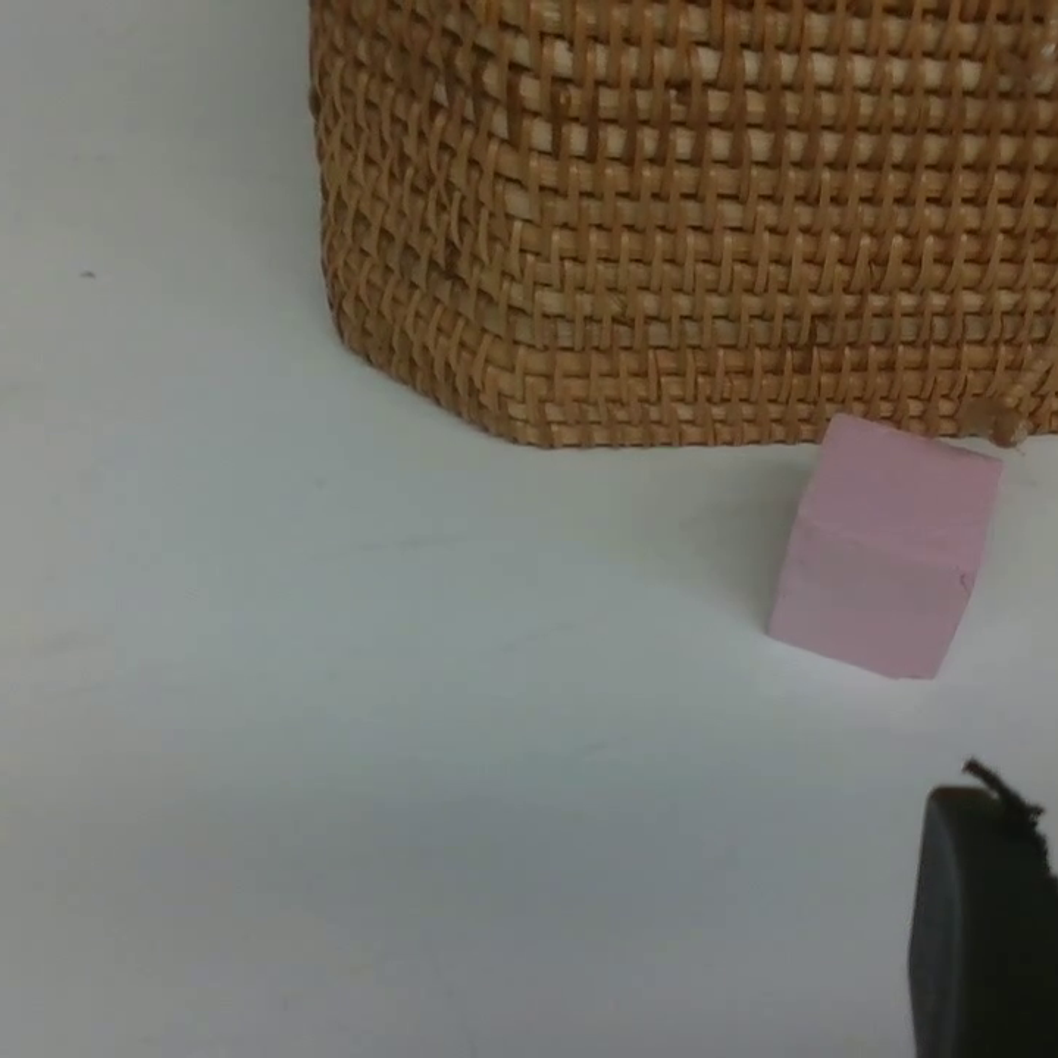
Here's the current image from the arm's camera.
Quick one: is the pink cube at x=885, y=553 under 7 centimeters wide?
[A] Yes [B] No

A

